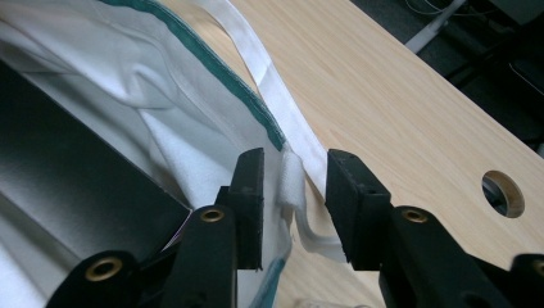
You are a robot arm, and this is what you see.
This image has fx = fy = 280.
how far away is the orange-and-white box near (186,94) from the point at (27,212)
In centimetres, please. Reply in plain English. This photo doesn't show any orange-and-white box.
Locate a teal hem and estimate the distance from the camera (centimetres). (257,108), 12.2 cm
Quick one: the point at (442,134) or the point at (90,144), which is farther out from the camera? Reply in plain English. The point at (442,134) is deeper.
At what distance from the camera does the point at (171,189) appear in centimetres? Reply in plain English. Close to 19.9 cm.
